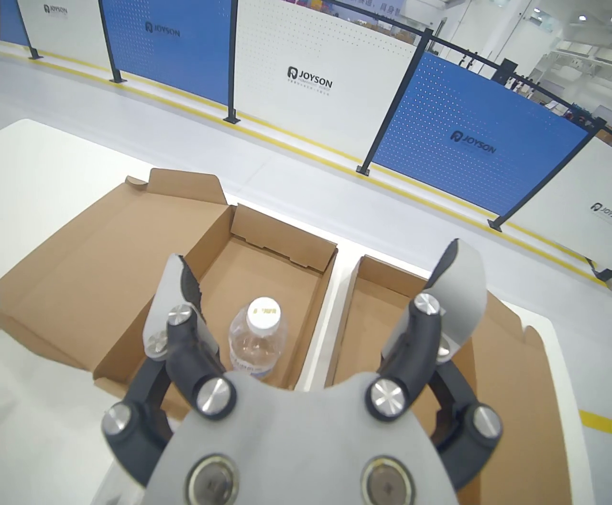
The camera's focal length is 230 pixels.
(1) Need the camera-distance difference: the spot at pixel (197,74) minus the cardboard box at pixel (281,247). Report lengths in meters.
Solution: 1.60
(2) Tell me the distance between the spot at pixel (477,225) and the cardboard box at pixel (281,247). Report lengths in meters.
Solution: 2.39
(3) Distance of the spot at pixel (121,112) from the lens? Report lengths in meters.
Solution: 2.02
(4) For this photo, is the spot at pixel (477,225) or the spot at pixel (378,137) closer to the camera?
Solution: spot at pixel (378,137)
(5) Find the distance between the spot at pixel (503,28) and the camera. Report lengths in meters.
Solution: 1.67
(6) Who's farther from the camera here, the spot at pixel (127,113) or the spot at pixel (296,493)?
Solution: spot at pixel (127,113)
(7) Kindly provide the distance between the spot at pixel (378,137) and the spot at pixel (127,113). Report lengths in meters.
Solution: 2.30
